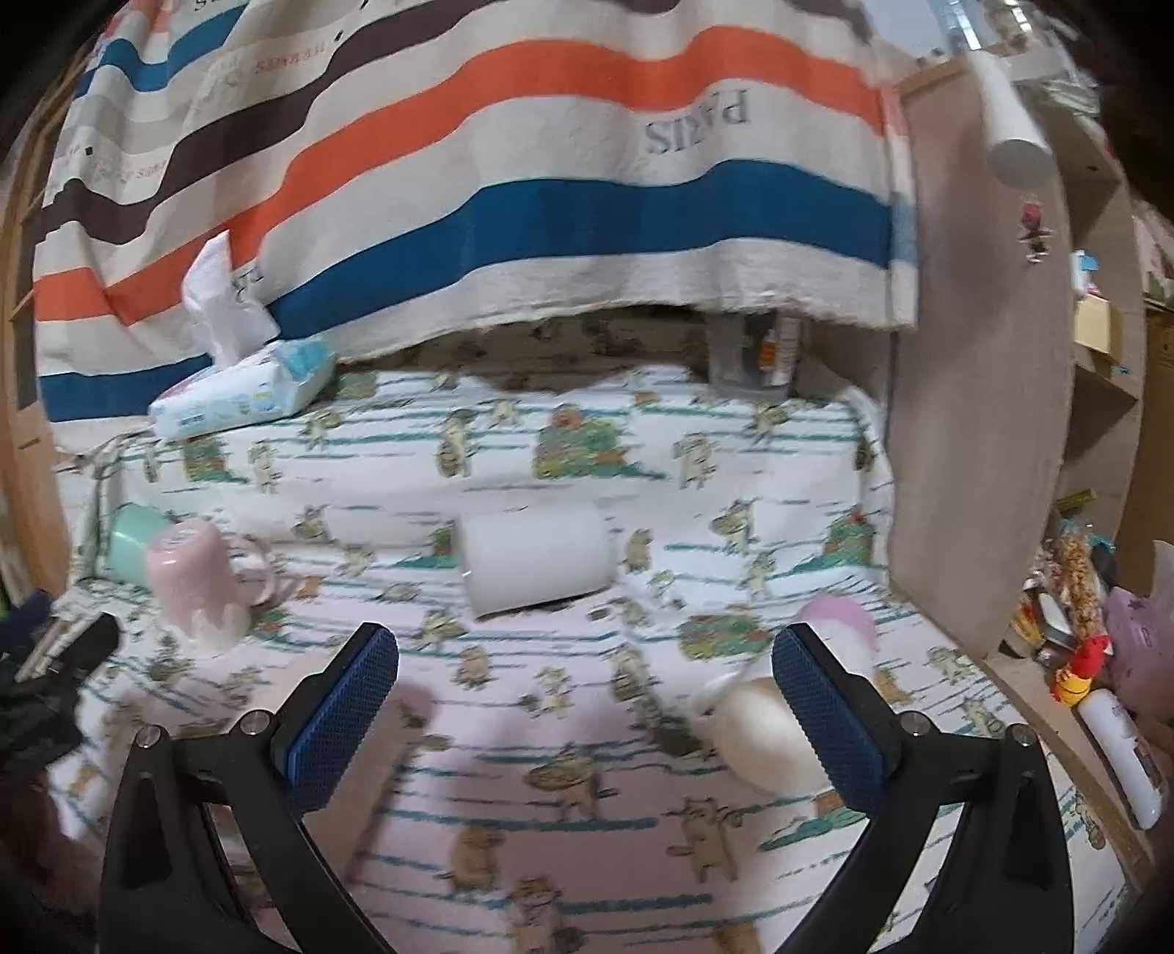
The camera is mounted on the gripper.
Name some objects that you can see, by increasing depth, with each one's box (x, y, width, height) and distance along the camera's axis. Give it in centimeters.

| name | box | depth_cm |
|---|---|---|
| white cylinder | [695, 596, 181, 202] | 17.9 |
| white paper roll | [457, 503, 159, 113] | 31.3 |
| tissue pack | [149, 338, 186, 102] | 32.3 |
| clear plastic container | [706, 311, 97, 90] | 34.3 |

